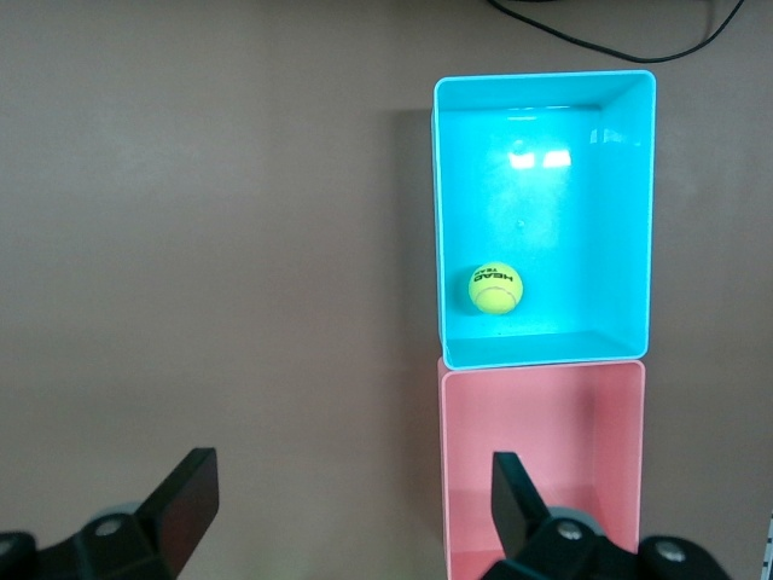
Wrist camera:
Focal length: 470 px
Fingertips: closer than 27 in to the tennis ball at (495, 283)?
Yes
